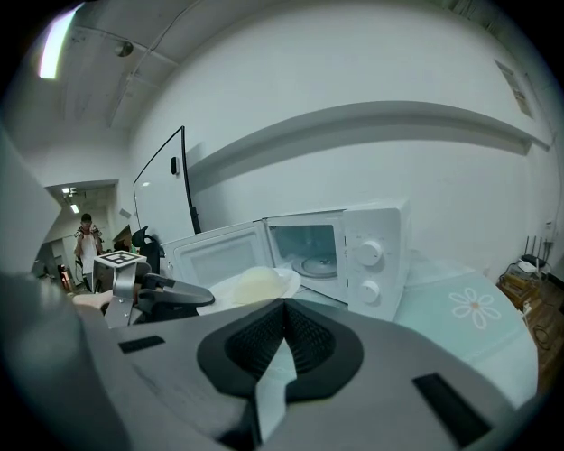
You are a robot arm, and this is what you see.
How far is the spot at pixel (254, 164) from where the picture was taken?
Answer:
around 34.0 inches
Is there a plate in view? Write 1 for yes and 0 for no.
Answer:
1
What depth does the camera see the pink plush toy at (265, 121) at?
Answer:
The camera can't see the pink plush toy from here.
